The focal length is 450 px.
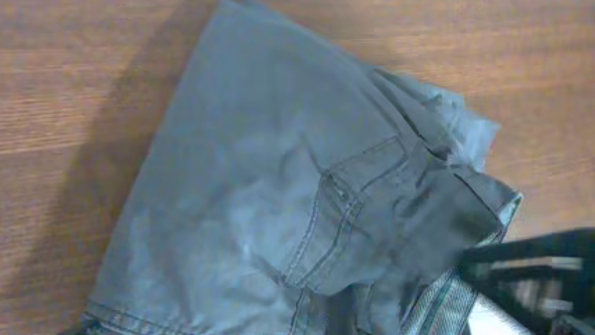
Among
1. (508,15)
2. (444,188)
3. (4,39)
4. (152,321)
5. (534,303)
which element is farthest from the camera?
(508,15)

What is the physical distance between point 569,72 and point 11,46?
19.77 inches

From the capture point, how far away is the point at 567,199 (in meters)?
0.438

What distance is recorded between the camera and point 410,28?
0.405 metres

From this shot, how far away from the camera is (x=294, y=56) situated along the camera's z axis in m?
0.346

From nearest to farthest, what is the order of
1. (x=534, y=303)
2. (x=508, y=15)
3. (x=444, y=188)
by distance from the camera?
(x=534, y=303), (x=444, y=188), (x=508, y=15)

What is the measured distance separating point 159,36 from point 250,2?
0.075 meters

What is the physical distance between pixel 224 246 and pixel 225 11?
173 mm

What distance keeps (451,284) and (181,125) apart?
0.744ft

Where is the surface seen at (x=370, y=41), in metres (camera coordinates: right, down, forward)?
(0.064, -0.109, 0.389)

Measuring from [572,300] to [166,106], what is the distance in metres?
0.275

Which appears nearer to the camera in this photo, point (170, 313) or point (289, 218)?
point (170, 313)

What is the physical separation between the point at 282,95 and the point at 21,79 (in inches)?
6.60

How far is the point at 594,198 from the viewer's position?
450mm

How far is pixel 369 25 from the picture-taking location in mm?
390

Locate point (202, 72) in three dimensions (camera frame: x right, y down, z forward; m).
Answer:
(-0.067, -0.067, 0.329)

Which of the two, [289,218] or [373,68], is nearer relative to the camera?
[289,218]

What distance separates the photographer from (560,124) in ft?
1.478

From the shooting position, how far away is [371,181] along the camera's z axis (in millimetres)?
335

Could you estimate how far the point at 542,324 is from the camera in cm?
20.9

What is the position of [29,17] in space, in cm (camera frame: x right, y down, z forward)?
(-17.2, -9.7, 30.6)

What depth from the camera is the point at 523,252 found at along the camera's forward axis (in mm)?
231

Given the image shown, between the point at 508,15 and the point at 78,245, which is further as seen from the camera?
the point at 508,15
